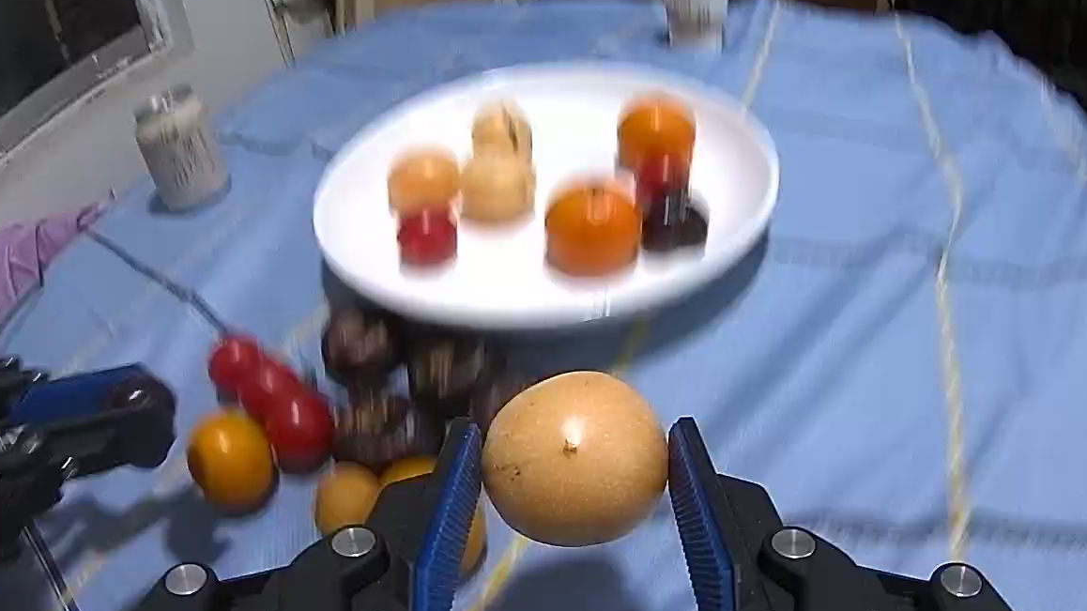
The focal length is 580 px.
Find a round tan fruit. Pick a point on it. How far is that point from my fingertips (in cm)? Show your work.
Where the fingertips would meet: at (580, 448), depth: about 12.9 cm
Round tan fruit: at (573, 473), depth: about 10.5 cm
Ahead = object depth - fingertip depth = 10.5 - 12.9 = -2.4 cm
Right of the fingertips: about -0.2 cm
Down from the fingertips: about -0.2 cm
Total distance = sqrt(ahead^2 + right^2 + down^2) = sqrt((-2.4)^2 + (-0.2)^2 + (-0.2)^2) = 2.4 cm
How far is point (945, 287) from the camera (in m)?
0.259
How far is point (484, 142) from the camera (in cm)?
34.9
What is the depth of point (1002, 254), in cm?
27.1
